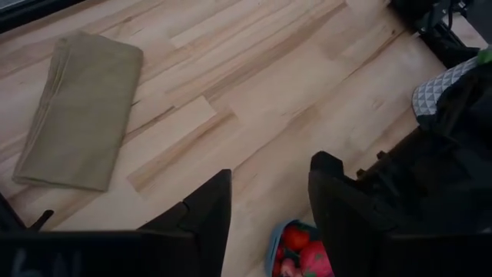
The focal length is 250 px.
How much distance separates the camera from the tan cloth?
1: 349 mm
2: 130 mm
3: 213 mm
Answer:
1
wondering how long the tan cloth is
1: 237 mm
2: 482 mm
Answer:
1
